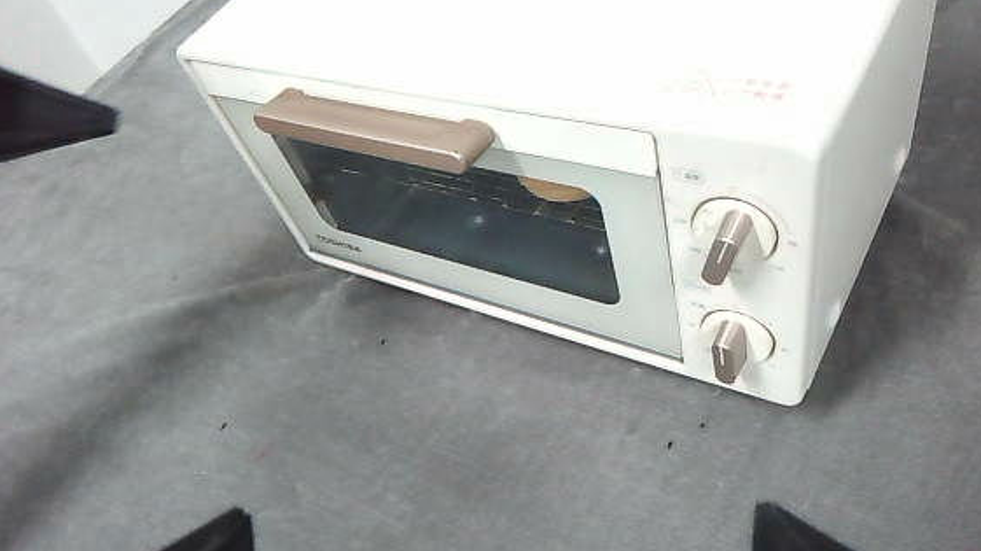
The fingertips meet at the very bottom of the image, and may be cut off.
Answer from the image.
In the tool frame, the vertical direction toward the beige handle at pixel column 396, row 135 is up.
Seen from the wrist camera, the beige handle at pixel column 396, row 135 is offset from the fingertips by 5.1 centimetres to the left.
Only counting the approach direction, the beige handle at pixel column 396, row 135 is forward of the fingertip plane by 28.1 centimetres.
